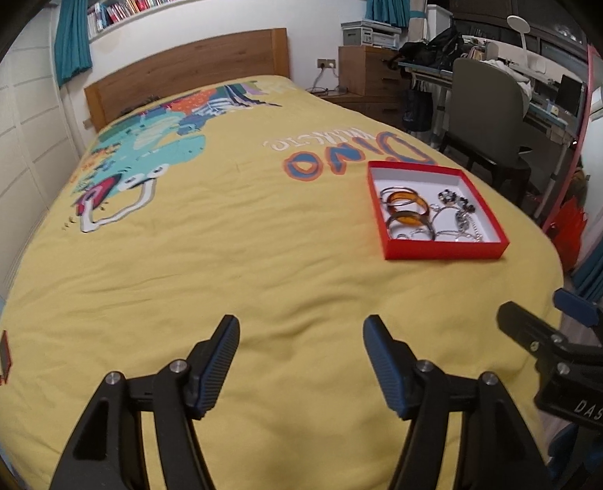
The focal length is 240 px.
Which is further off, point (475, 101) or point (427, 298)?
Answer:
point (475, 101)
Which is further off, point (209, 135) or point (392, 285)?
Answer:
point (209, 135)
Which is further off, point (365, 296) or point (486, 240)?
Answer:
point (486, 240)
Estimate how far from the lens point (102, 284) is. Answer in centimetres.
Answer:
28.4
Distance of point (392, 285) relative to point (427, 298) in centimetres?
Answer:
4.6
Could you work out the distance between point (102, 284) and point (209, 135) in centimetres?
Answer:
58.6
